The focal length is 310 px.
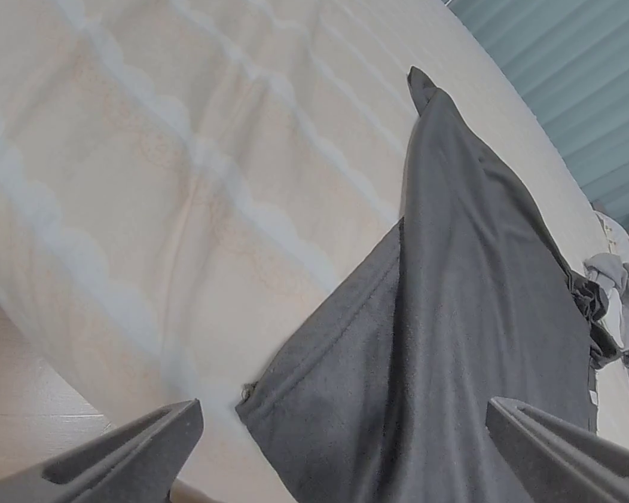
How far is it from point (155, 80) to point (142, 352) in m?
0.13

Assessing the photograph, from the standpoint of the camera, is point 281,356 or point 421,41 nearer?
point 281,356

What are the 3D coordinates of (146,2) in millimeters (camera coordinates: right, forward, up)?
(-112, 155, 160)

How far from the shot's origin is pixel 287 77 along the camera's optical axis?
0.20 m

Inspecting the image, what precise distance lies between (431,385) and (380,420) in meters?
0.04

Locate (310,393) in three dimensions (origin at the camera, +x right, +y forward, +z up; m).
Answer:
(-0.002, 0.126, -0.061)

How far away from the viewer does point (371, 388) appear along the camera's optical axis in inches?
5.55

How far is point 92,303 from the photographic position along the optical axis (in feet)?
0.34

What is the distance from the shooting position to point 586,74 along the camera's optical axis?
39.34 inches

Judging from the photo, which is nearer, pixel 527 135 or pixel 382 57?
pixel 382 57

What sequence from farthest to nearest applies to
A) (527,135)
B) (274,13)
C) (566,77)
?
(566,77), (527,135), (274,13)

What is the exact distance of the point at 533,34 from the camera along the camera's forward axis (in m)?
1.04

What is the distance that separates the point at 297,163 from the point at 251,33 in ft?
0.39

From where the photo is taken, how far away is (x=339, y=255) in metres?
0.16

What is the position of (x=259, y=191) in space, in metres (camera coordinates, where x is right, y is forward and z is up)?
(-0.027, 0.153, 0.030)

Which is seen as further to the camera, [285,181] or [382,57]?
[382,57]

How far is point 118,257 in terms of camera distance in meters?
0.11

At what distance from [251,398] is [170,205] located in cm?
8.7

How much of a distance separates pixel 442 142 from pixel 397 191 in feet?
0.35

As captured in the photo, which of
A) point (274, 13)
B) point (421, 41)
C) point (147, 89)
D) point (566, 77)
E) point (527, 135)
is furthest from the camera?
point (566, 77)

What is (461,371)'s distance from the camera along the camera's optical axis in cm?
17.9

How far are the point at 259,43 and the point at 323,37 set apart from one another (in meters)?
0.09

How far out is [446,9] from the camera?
2.902 ft
